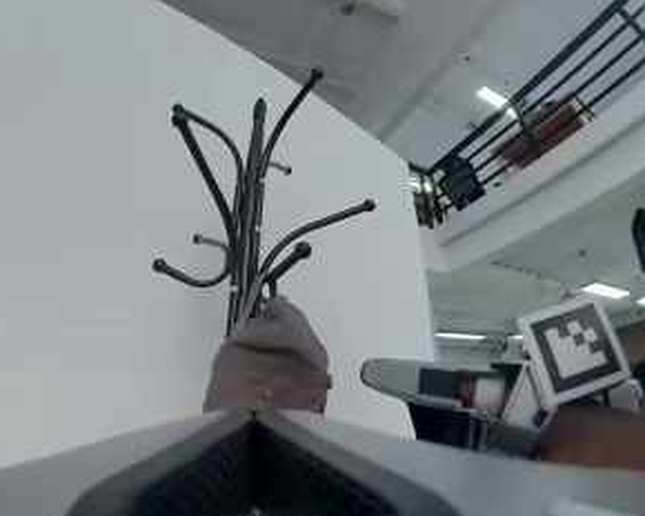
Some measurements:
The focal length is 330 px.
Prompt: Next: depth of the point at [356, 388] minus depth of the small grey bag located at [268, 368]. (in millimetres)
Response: 486 mm

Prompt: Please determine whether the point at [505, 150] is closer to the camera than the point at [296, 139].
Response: nope

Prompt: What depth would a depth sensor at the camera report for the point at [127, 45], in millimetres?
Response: 876 mm

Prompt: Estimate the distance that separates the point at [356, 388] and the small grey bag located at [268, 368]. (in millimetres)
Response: 547 mm

